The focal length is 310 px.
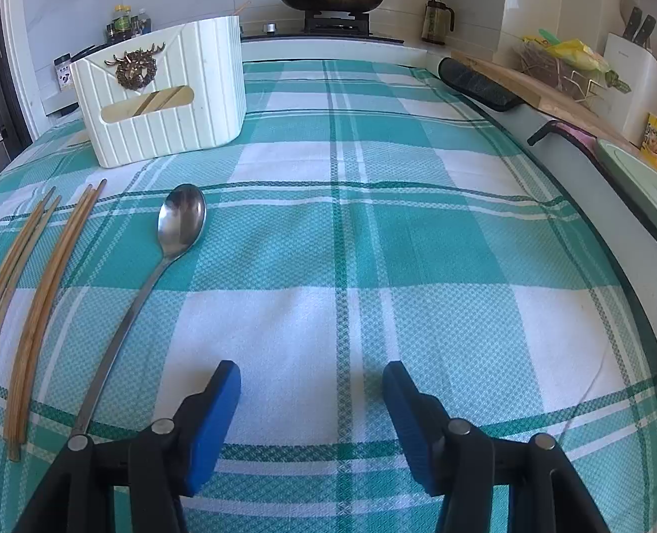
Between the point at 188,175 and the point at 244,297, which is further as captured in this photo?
the point at 188,175

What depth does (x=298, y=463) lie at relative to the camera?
0.313 ft

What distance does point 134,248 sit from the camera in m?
0.166

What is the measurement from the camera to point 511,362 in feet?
0.412

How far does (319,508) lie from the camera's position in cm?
8.4

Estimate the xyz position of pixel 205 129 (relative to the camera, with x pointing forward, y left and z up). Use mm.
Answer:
(243, 109, 126)

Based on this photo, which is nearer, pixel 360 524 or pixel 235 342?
pixel 360 524

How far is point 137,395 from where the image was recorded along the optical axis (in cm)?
10.6

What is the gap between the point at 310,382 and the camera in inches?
4.66

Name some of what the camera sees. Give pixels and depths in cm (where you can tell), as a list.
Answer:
- chopsticks (42, 303)
- dark roll (480, 84): 34.3 cm
- sink (655, 190)
- spoon (174, 235): 16.0 cm
- knife block (630, 75)

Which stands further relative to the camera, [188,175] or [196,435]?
[188,175]

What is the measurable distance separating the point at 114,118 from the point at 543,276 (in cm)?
36.7

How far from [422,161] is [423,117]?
5.20 inches

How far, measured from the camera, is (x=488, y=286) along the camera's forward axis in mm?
157

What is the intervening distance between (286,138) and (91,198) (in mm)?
187

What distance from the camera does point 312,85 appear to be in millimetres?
415

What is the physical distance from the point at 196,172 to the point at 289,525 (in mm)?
246

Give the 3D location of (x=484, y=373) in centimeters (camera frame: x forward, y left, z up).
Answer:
(12.2, -7.2, -4.8)
